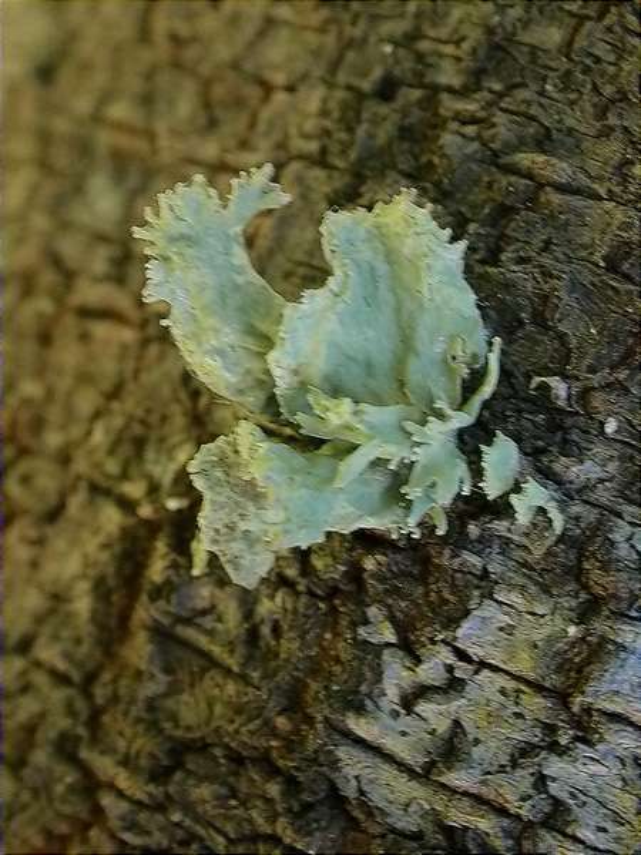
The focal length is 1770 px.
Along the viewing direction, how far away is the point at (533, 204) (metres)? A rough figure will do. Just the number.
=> 0.15
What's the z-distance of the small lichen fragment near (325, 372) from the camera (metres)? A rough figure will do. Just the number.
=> 0.15
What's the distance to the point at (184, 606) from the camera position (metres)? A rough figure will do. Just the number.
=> 0.16
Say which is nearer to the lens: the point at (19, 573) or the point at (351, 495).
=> point at (351, 495)
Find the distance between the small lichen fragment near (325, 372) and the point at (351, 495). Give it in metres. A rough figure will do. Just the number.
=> 0.01
